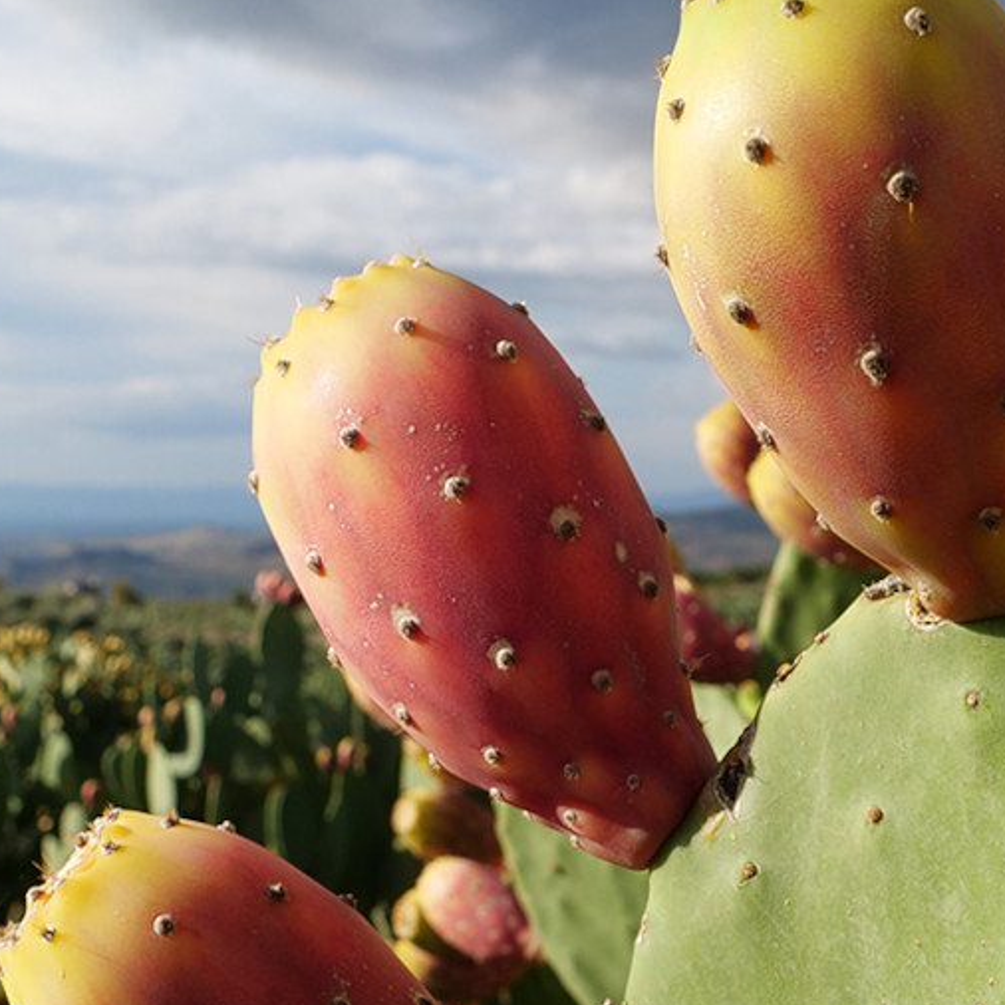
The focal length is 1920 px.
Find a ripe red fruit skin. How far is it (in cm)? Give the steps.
Location: (479, 551)
Opposite edges: (330, 288), (654, 851)
Span in the image = √((654 - 330)² + (851 - 288)²) = 650 px
Real span ≈ 8.3 cm
Depth = focal length · real span / span in the image = 1920 · 8.3 / 650 = 24.5 cm
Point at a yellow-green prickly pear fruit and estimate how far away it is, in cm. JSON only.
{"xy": [890, 257], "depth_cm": 21.5}
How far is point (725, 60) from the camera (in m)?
0.216
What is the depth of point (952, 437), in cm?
22.5
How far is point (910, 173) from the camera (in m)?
0.212
